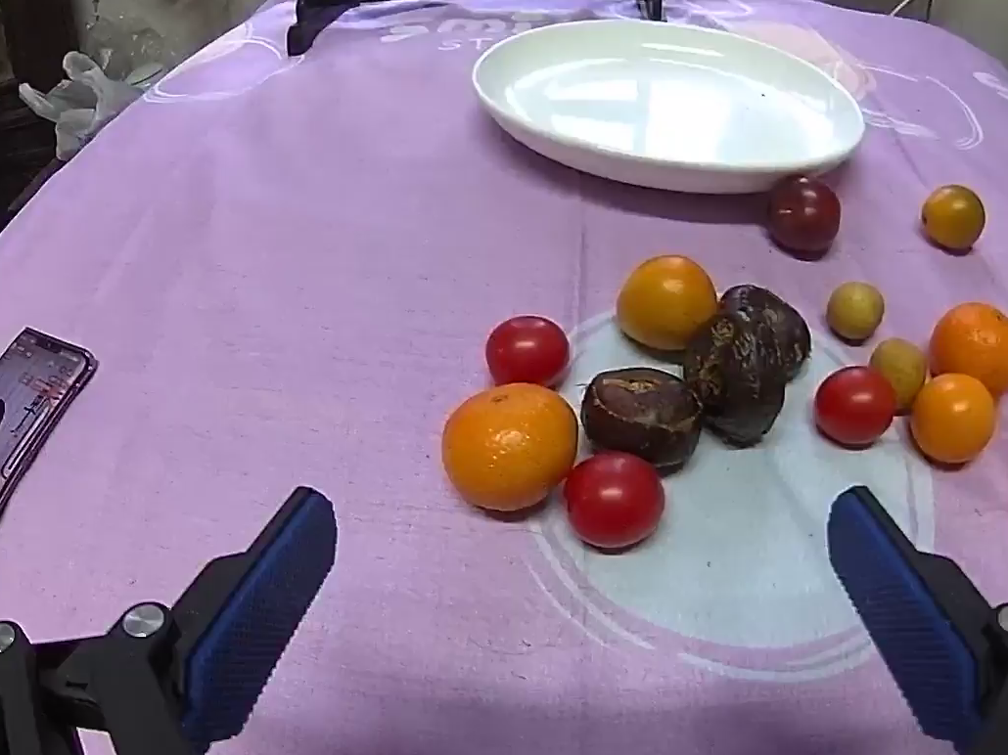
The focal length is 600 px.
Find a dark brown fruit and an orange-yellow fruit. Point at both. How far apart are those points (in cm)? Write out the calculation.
Dark brown fruit: at (635, 409), depth ≈ 19.2 cm
Orange-yellow fruit: at (510, 440), depth ≈ 17.2 cm
Difference across the image ≈ 3.9 cm
Depth difference = 19.2 - 17.2 = 2.0 cm
Straight-line distance = √(difference across the image² + depth difference²) = √(3.9² + 2.0²) = 4.4 cm
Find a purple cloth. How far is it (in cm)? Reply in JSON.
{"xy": [287, 254], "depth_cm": 27.5}
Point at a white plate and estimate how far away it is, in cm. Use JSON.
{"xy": [624, 100], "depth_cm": 39.7}
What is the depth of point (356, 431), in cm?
20.8
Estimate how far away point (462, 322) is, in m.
0.25
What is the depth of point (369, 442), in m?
0.20
